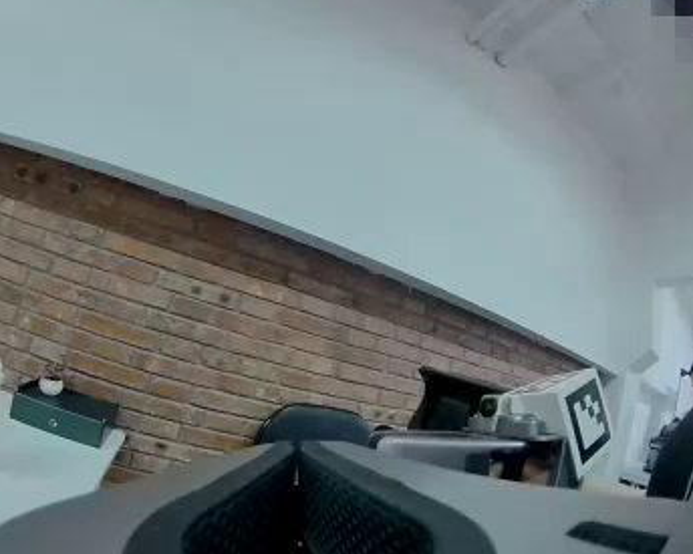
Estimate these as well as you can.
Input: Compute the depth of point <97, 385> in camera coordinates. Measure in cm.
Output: Approximately 60.9 cm.
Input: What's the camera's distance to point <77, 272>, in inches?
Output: Approximately 24.5 in.
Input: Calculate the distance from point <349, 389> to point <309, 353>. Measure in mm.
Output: Approximately 186 mm.
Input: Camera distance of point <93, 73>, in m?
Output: Approximately 0.564 m.
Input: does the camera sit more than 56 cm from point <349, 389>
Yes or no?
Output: Yes.
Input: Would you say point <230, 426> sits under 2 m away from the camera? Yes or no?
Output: Yes.
